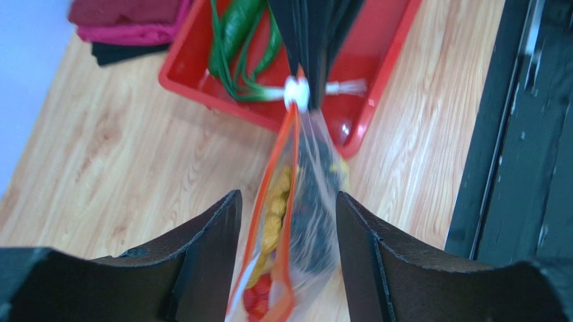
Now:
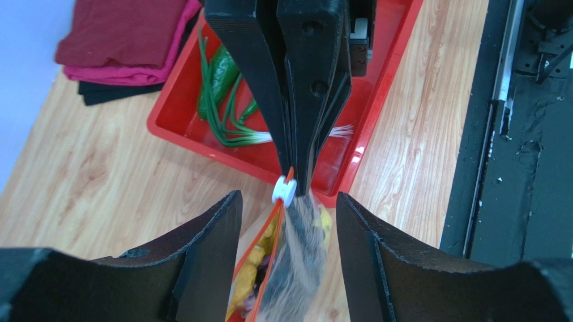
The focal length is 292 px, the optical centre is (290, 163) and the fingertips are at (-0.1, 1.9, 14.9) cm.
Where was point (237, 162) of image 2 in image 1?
[249, 116]
